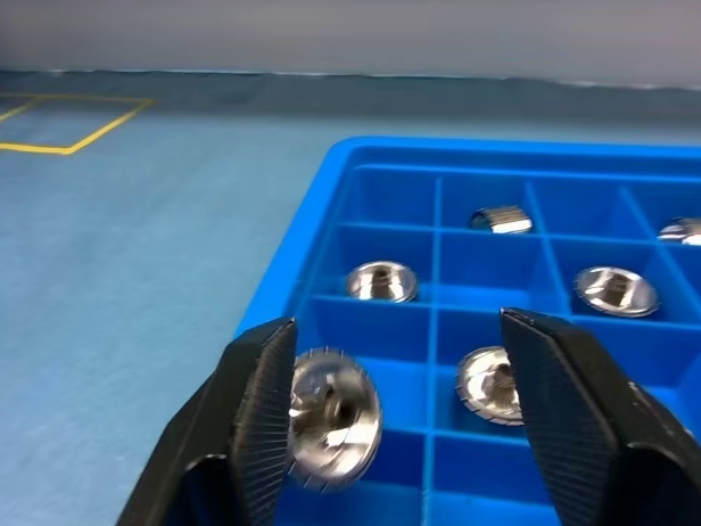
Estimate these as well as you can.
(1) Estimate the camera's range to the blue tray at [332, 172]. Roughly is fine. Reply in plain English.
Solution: From where the picture was taken, the blue tray at [332, 172] is about 0.23 m away.
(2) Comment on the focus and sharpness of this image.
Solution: The image is somewhat soft and slightly blurry, though the main objects are still easy to make out.
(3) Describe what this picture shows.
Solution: Two dark gripper fingers reach over a blue tray divided into compartments, some of which hold shiny round metal parts, on a blue-grey surface with a yellow outline marked on it.
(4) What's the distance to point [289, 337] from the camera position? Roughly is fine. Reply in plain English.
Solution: Point [289, 337] sits 0.10 m from the camera.
